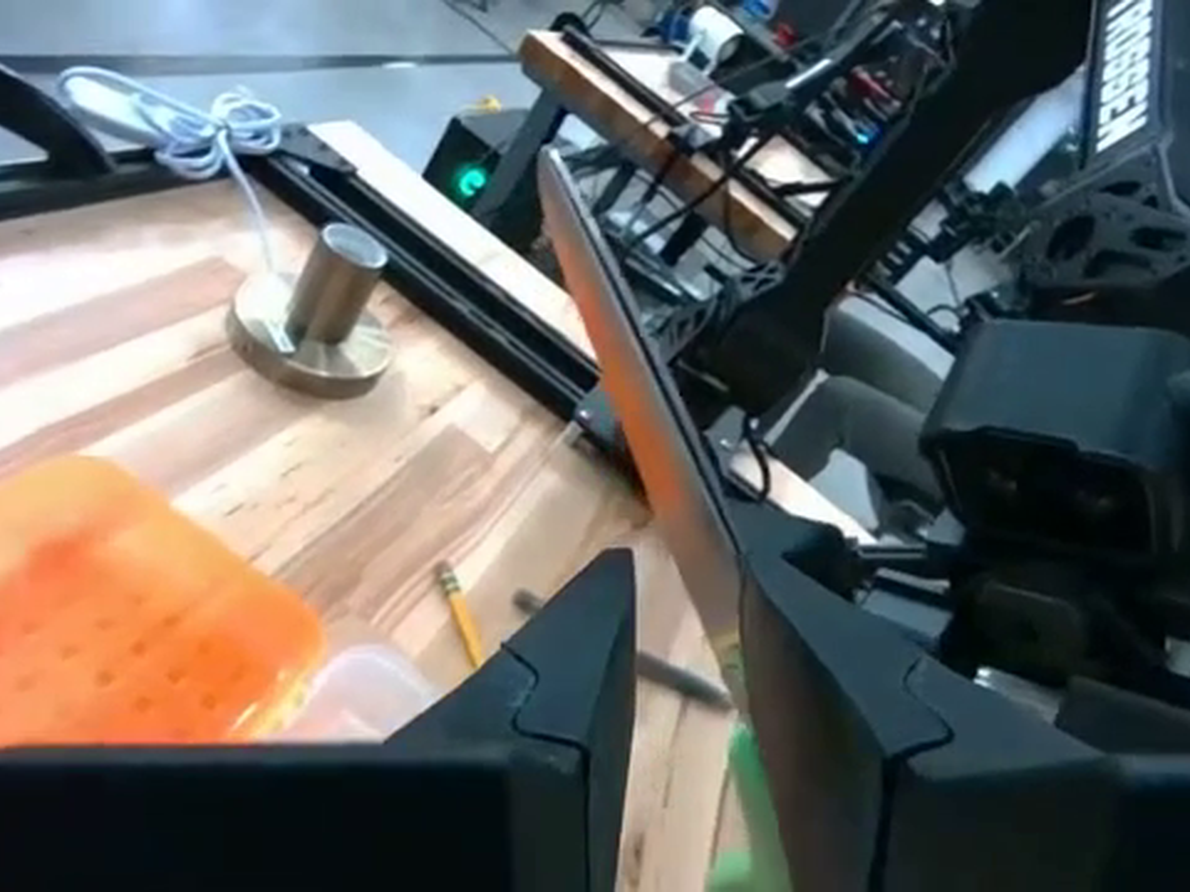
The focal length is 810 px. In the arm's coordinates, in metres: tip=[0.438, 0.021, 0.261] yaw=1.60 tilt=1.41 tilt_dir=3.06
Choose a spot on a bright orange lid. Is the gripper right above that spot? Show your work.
Bright orange lid: at (50, 618)
Spot straight below the gripper: below the picture
Offset right in the picture ≈ -0.113 m
Offset up in the picture ≈ 0.139 m
Picture right, in the arm's axes = (cos(yaw), sin(yaw)) = (cos(1.60), sin(1.60)) = (-0.029, 1.000)
Picture up, in the arm's axes = (-sin(yaw), cos(yaw)) = (-1.000, -0.029)
Move = offset right · picture right + offset up · picture up = -0.113 · (-0.029, 1.000) + 0.139 · (-1.000, -0.029) = (-0.136, -0.117) m
Target = tip + move = (0.438, 0.021) + (-0.136, -0.117) = (0.302, -0.096) m
Distance to move = √((-0.136)² + (-0.117)²) = 0.179 m
Lined up (within 0.02 m)? 0.179 ≥ 0.02, so no
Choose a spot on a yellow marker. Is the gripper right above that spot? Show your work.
Yellow marker: at (447, 571)
Spot straight below the gripper: below the picture
Offset right in the picture ≈ 0.026 m
Offset up in the picture ≈ 0.256 m
Picture right, in the arm's axes = (cos(yaw), sin(yaw)) = (cos(1.60), sin(1.60)) = (-0.029, 1.000)
Picture up, in the arm's axes = (-sin(yaw), cos(yaw)) = (-1.000, -0.029)
Move = offset right · picture right + offset up · picture up = 0.026 · (-0.029, 1.000) + 0.256 · (-1.000, -0.029) = (-0.257, 0.019) m
Target = tip + move = (0.438, 0.021) + (-0.257, 0.019) = (0.181, 0.040) m
Distance to move = √((-0.257)² + 0.019²) = 0.258 m
Lined up (within 0.02 m)? 0.258 ≥ 0.02, so no
